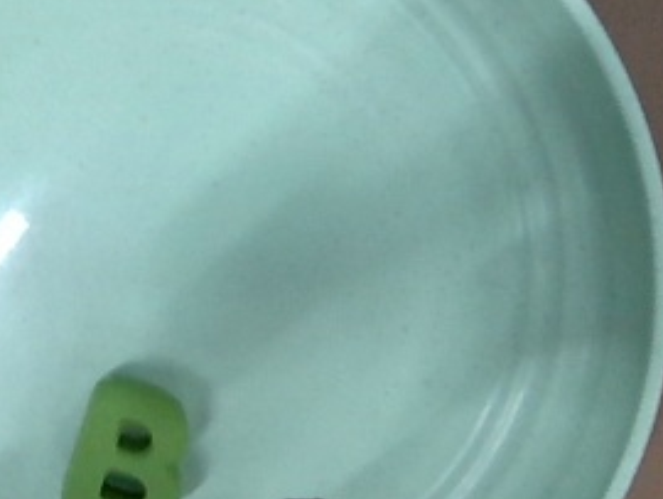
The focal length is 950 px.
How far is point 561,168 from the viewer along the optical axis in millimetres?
187

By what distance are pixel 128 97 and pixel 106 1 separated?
0.020m

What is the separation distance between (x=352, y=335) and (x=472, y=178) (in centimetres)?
4.1

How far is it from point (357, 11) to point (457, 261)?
0.055 metres

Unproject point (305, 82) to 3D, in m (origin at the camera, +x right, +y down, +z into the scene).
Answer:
(-0.006, -0.034, 0.192)

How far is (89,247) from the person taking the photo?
0.200m

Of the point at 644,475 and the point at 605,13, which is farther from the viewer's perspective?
the point at 644,475

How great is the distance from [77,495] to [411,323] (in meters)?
0.079

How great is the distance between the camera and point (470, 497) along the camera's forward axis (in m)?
0.207

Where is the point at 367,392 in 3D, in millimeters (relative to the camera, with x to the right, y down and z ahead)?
(7, 30, 207)

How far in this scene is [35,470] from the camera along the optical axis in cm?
21.1

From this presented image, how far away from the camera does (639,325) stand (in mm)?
186

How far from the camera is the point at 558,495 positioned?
0.198 meters

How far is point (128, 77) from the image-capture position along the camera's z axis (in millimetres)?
191

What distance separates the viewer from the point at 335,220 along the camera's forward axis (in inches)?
7.85

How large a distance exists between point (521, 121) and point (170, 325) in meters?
0.083

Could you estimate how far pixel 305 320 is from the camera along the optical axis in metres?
0.204

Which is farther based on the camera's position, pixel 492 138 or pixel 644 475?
pixel 644 475

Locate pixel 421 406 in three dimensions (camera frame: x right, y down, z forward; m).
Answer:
(0.018, 0.033, 0.208)

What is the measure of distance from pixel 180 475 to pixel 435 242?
0.076 metres
